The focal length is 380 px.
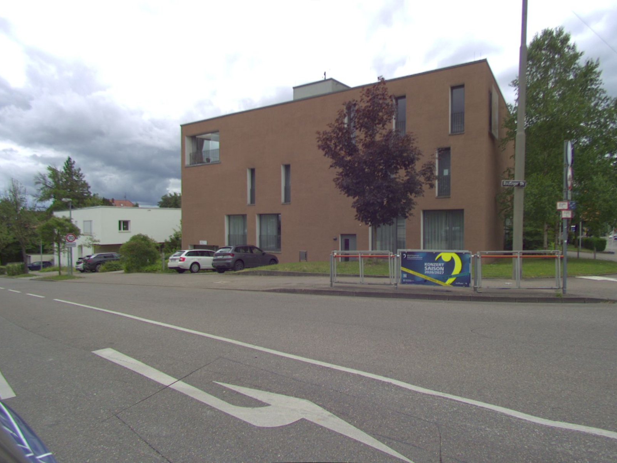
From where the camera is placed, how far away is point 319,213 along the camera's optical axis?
24.4 meters

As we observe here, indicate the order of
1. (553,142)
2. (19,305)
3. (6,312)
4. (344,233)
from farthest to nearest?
(344,233) → (553,142) → (19,305) → (6,312)

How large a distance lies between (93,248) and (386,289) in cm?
4263

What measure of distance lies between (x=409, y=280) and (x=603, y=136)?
15.8 meters

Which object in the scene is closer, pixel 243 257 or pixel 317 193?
pixel 243 257

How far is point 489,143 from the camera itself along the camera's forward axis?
20.2m

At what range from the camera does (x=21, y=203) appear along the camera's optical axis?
36.0m

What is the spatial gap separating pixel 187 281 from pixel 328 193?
393 inches

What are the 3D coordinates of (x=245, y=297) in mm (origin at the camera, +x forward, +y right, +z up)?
(11673, -1884, -1933)

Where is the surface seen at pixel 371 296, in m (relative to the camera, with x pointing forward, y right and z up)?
(10.45, 1.71, -1.72)

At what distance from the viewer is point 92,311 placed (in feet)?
32.2

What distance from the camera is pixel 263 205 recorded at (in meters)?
26.9

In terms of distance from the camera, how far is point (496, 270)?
45.7 feet

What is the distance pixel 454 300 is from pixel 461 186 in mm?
11674

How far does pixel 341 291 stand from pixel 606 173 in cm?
1528

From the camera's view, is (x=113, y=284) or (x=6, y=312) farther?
(x=113, y=284)

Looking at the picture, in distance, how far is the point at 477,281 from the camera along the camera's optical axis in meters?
9.75

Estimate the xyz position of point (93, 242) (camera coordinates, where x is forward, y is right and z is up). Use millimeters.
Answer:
(43632, -24063, -1234)

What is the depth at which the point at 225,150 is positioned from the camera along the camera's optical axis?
1138 inches

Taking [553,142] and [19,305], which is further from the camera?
[553,142]

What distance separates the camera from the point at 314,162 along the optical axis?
966 inches

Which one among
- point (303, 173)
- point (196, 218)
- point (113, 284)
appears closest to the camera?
point (113, 284)

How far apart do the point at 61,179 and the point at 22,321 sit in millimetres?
76077
